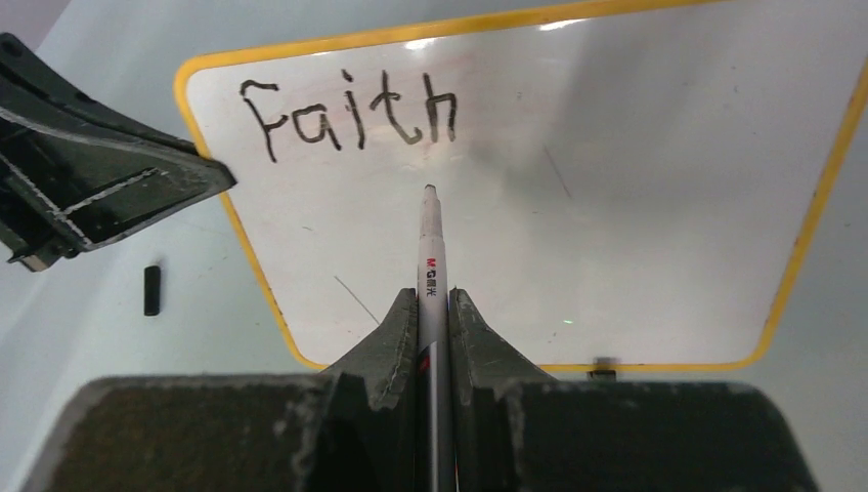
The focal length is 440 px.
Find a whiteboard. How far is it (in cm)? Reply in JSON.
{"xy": [622, 130], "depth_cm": 19.4}
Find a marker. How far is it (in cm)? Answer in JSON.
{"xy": [435, 472], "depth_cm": 8.4}
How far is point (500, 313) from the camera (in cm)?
26.4
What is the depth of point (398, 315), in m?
0.113
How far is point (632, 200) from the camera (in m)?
0.213
